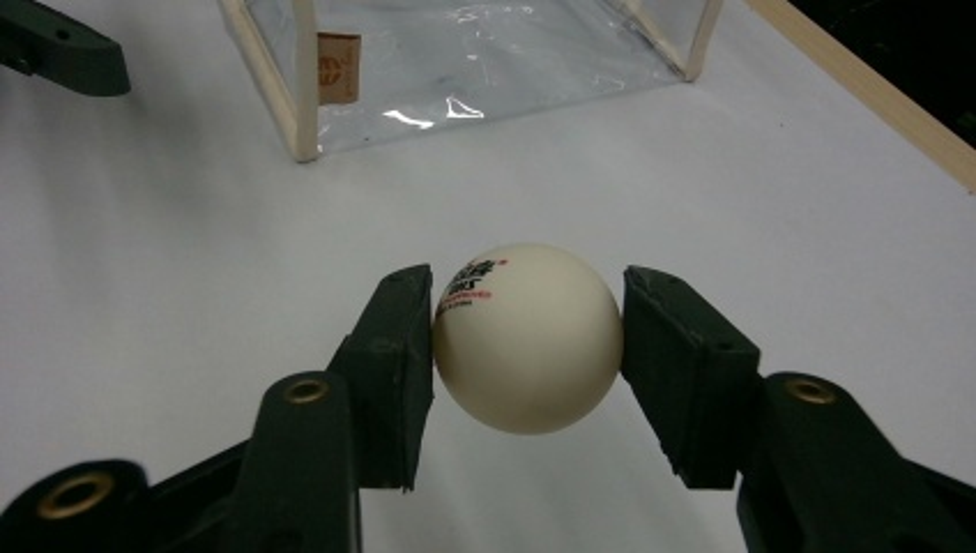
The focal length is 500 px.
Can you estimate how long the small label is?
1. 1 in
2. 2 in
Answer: 1
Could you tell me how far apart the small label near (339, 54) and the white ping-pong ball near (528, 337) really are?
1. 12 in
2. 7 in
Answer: 2
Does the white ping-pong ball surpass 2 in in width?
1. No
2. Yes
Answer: 1
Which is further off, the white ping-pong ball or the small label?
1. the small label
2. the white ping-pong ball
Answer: 1
